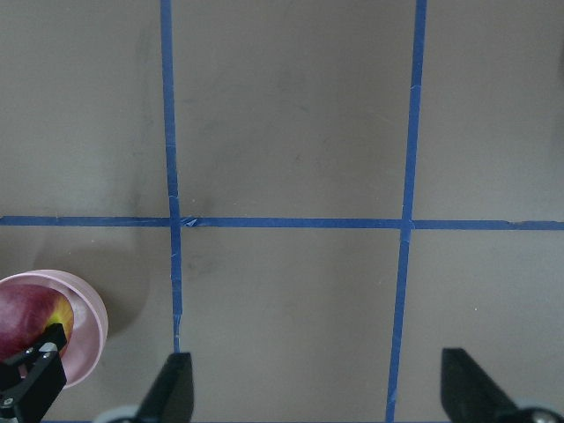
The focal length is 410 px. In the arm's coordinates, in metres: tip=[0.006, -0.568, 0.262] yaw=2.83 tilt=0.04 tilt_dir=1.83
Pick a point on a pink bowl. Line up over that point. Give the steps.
Pink bowl: pixel (83, 352)
Going straight down, the gripper lands at: (291, 234)
Error right in the image: about -0.211 m
Error up in the image: about -0.111 m
Image right, in the arm's axes = (cos(yaw), sin(yaw)) = (cos(2.83), sin(2.83)) = (-0.952, 0.307)
Image up, in the arm's axes = (-sin(yaw), cos(yaw)) = (-0.307, -0.952)
Move = error right * image right + error up * image up = -0.211 * (-0.952, 0.307) + (-0.111) * (-0.307, -0.952) = (0.235, 0.041) m
Goal = tip + move = (0.006, -0.568) + (0.235, 0.041) = (0.241, -0.527) m
Distance to move = sqrt(0.235^2 + 0.041^2) = 0.239 m
Lined up to begin with (within 0.02 m)? 0.239 >= 0.02, so no
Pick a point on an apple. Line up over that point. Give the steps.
Apple: pixel (30, 307)
Going straight down, the gripper lands at: (291, 234)
Error right in the image: about -0.226 m
Error up in the image: about -0.043 m
Image right, in the arm's axes = (cos(yaw), sin(yaw)) = (cos(2.83), sin(2.83)) = (-0.952, 0.307)
Image up, in the arm's axes = (-sin(yaw), cos(yaw)) = (-0.307, -0.952)
Move = error right * image right + error up * image up = -0.226 * (-0.952, 0.307) + (-0.043) * (-0.307, -0.952) = (0.228, -0.028) m
Goal = tip + move = (0.006, -0.568) + (0.228, -0.028) = (0.234, -0.596) m
Distance to move = sqrt(0.228^2 + (-0.028)^2) = 0.230 m
Lined up to begin with (within 0.02 m)? 0.230 >= 0.02, so no
